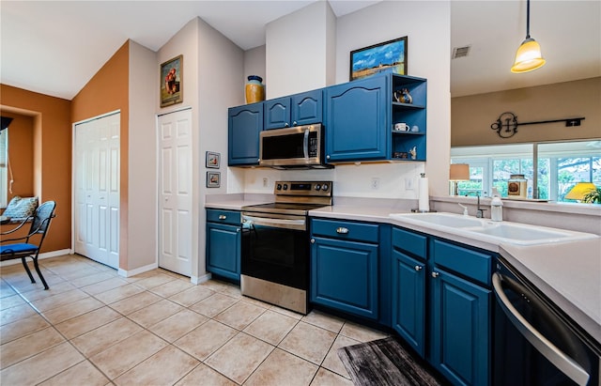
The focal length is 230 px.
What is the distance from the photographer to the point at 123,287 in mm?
2566

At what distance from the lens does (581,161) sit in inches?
149

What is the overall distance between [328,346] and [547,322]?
52.9 inches

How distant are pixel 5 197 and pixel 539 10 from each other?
723cm

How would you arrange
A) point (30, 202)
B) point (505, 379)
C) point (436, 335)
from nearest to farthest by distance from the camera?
point (505, 379)
point (436, 335)
point (30, 202)

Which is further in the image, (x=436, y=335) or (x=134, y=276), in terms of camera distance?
(x=134, y=276)

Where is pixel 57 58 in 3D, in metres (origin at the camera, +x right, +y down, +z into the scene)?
(-3.16, -1.75, 3.04)

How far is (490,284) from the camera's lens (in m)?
1.06

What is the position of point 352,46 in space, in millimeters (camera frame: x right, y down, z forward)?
(571, -1606, 2562)

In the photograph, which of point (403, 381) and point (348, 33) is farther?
point (348, 33)

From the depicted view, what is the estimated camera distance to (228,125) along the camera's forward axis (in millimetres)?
2982

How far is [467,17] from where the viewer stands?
8.29 ft

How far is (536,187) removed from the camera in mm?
4051

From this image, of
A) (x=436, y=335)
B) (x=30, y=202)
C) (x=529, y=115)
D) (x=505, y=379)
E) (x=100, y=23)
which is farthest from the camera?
(x=529, y=115)

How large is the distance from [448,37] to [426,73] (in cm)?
35

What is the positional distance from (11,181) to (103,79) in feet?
7.15

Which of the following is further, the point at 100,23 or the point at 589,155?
the point at 589,155

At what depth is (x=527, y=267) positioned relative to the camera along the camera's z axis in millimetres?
771

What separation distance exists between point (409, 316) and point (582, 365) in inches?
43.9

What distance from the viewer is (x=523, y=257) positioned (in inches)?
33.6

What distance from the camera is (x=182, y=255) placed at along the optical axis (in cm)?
286

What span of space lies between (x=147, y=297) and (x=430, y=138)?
315cm

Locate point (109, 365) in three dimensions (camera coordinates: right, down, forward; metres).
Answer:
(-1.21, 1.10, 1.48)
